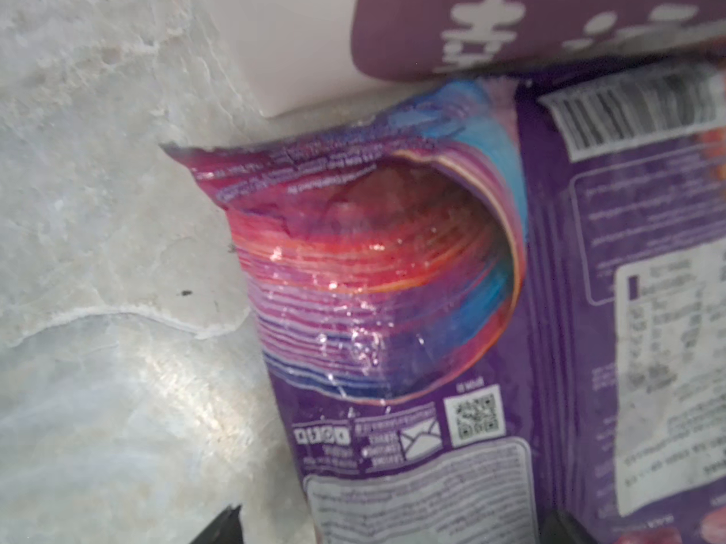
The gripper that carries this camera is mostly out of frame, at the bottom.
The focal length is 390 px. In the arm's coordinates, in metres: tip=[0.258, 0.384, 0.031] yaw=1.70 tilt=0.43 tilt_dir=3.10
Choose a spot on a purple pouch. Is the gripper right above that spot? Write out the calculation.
Purple pouch: at (468, 354)
Where the gripper would land: (401, 532)
Gap right in the image ≈ 0.013 m
Gap up in the image ≈ 0.043 m
Image right, in the arm's axes = (cos(yaw), sin(yaw)) = (cos(1.70), sin(1.70)) = (-0.129, 0.992)
Image up, in the arm's axes = (-sin(yaw), cos(yaw)) = (-0.992, -0.129)
Move = gap right · image right + gap up · image up = 0.013 · (-0.129, 0.992) + 0.043 · (-0.992, -0.129) = (-0.044, 0.007) m
Target = tip + move = (0.258, 0.384) + (-0.044, 0.007) = (0.214, 0.391) m
Distance to move = √((-0.044)² + 0.007²) = 0.045 m
Lined up (within 0.02 m)? 0.045 ≥ 0.02, so no
